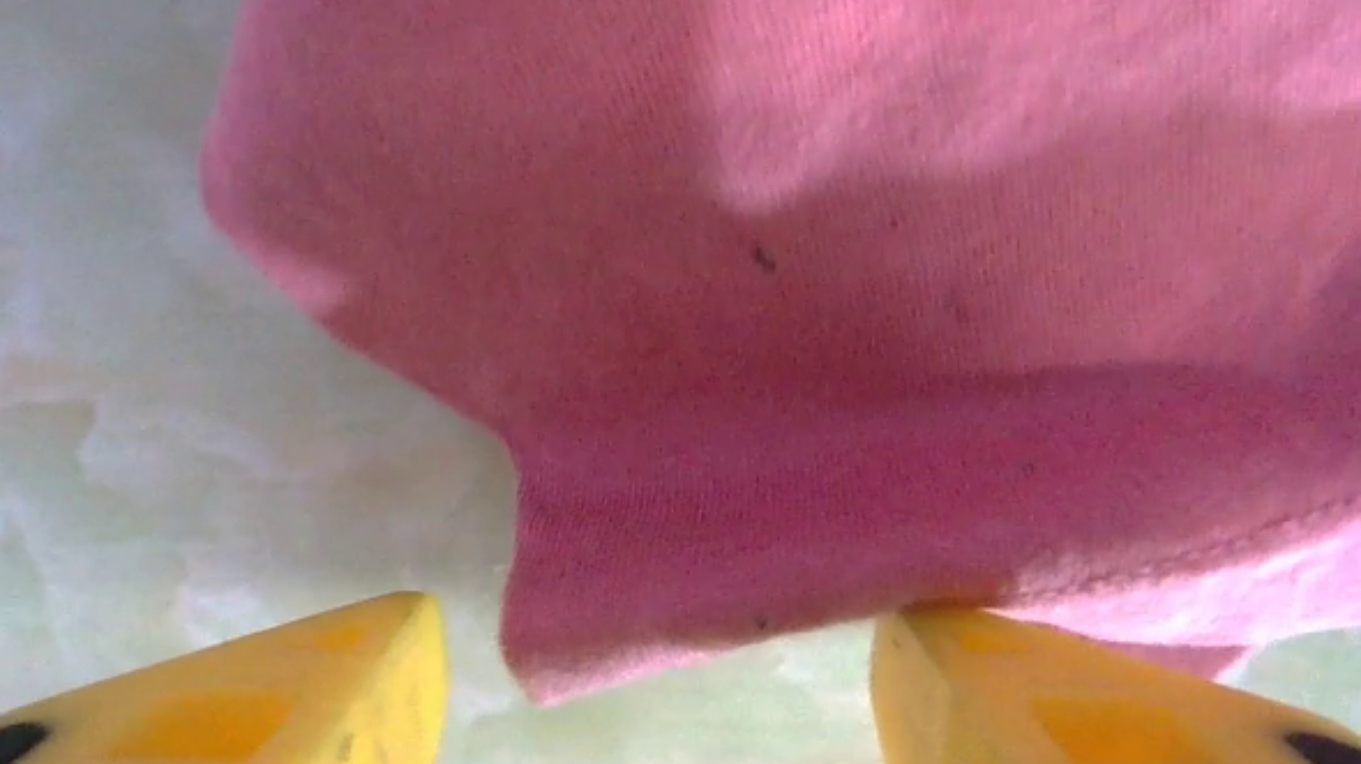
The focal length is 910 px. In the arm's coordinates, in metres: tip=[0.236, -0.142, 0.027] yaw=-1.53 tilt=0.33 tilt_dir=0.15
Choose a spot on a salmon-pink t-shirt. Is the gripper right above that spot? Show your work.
Salmon-pink t-shirt: at (877, 208)
Where the gripper would land: (657, 568)
Offset right in the picture ~ 0.022 m
Offset up in the picture ~ 0.039 m
Picture right, in the arm's axes = (cos(yaw), sin(yaw)) = (cos(-1.53), sin(-1.53)) = (0.041, -0.999)
Picture up, in the arm's axes = (-sin(yaw), cos(yaw)) = (0.999, 0.041)
Move = offset right * picture right + offset up * picture up = 0.022 * (0.041, -0.999) + 0.039 * (0.999, 0.041) = (0.040, -0.020) m
New position = tip + move = (0.236, -0.142) + (0.040, -0.020) = (0.276, -0.162) m
Distance to move = sqrt(0.040**2 + (-0.020)**2) = 0.045 m
Lined up (within 0.02 m)? 0.045 >= 0.02, so no
